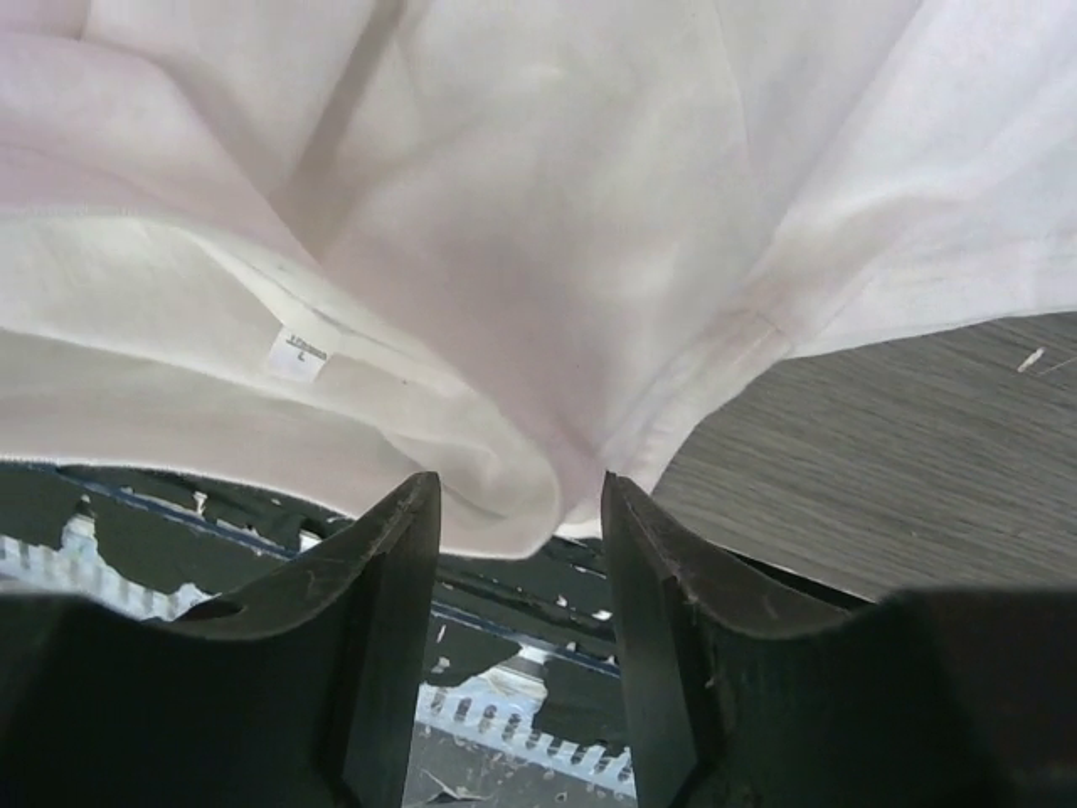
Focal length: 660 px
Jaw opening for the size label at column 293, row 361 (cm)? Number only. 1.3
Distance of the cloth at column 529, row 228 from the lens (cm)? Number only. 17.6
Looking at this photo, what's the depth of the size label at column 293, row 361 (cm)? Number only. 16.9
